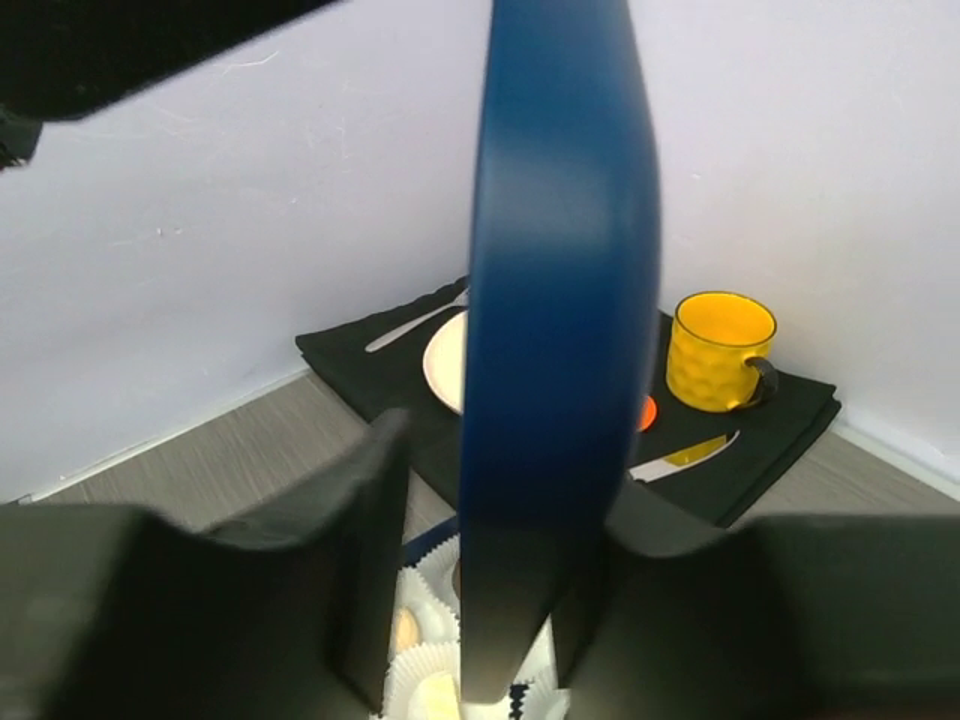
Moving the white plate @ x=447, y=357 over to the black placemat @ x=780, y=413 requires a horizontal shift in the frame to the right.
Distance to the camera of the black placemat @ x=780, y=413, compared with the lid: farther.
The answer for where the lid is vertically in the image relative to the black placemat @ x=780, y=413 is up.
